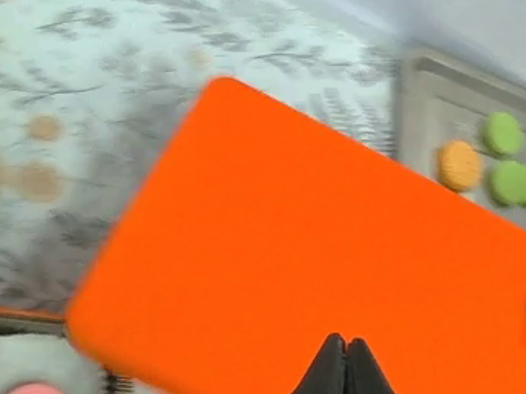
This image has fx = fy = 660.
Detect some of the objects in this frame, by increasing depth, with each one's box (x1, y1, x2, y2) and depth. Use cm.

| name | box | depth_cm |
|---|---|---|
| orange disc | [439, 140, 483, 192] | 62.0 |
| green disc | [483, 112, 526, 156] | 66.8 |

